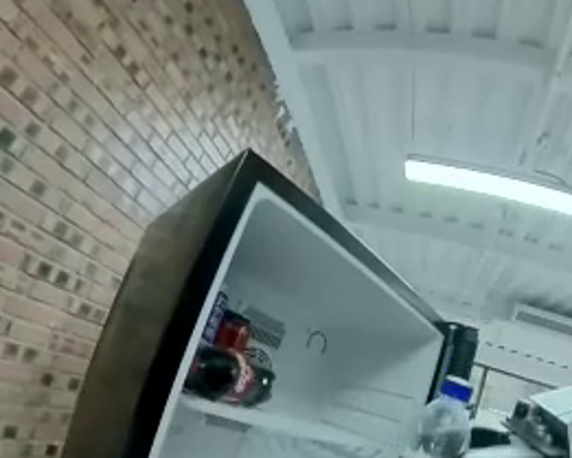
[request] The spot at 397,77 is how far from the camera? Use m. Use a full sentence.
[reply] The distance from the camera to the spot at 397,77 is 2.04 metres.
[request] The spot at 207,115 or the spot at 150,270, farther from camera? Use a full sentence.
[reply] Comparing how far the spot at 207,115 and the spot at 150,270 are from the camera, the farther is the spot at 207,115.
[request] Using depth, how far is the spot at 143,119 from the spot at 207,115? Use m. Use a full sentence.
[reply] As the crow flies, the spot at 143,119 to the spot at 207,115 is 0.32 metres.
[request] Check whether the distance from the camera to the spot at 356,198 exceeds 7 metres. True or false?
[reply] False
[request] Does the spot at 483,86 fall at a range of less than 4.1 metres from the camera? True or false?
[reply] True
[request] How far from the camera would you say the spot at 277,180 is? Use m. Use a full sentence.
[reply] The range from the camera to the spot at 277,180 is 0.32 metres.
